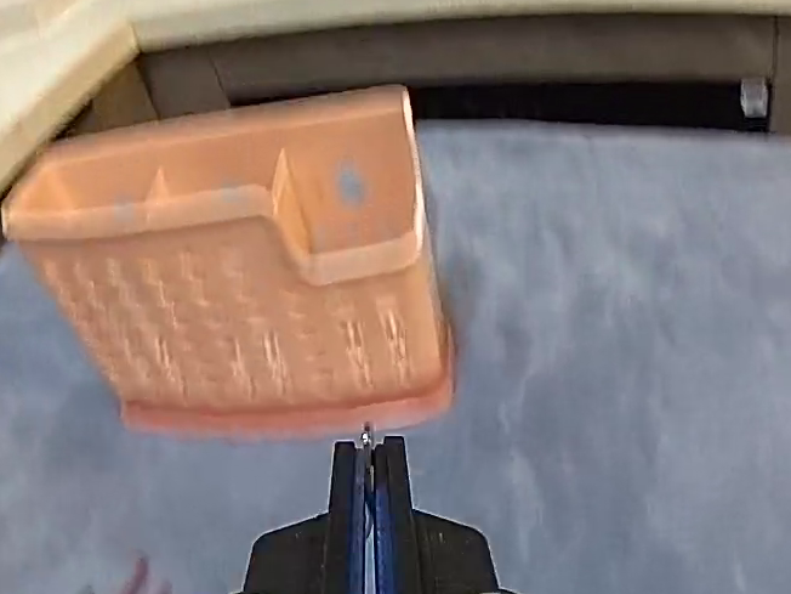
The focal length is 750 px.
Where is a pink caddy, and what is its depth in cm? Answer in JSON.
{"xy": [244, 271], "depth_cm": 31.4}
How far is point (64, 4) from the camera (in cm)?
85.4
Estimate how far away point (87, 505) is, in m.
0.37
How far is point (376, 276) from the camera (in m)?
0.32
